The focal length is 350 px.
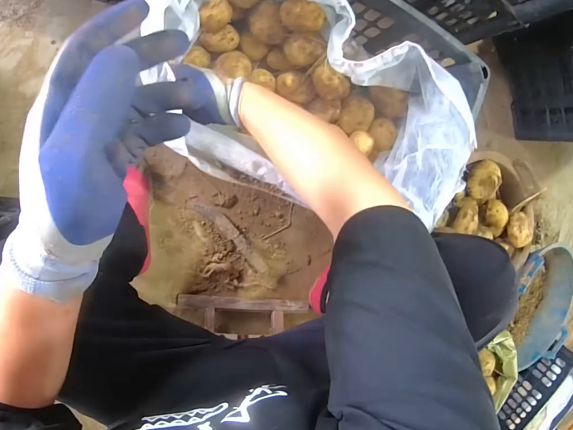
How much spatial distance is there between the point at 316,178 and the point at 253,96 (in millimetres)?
138

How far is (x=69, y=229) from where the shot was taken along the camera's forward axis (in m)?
0.14

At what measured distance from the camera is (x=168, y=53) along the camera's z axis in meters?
0.17

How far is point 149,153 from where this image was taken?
0.65 metres

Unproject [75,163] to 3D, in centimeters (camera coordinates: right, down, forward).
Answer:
(-9.0, -2.3, 12.7)

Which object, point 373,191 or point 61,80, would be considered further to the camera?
point 373,191

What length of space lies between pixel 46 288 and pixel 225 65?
0.54 metres

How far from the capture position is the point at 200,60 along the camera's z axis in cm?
58.7

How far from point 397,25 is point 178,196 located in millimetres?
531

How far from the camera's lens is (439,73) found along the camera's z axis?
0.47 metres

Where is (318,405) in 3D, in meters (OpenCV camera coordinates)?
(0.030, 0.148, 0.241)

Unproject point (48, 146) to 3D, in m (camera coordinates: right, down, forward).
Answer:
(-0.107, -0.032, 0.127)

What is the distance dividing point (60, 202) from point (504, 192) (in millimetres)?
886

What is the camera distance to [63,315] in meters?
0.19

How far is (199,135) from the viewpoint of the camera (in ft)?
1.36

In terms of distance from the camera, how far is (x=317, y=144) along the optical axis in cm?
32.7

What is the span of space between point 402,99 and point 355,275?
511mm

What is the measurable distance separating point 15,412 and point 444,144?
1.992 feet

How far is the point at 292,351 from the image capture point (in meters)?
0.43
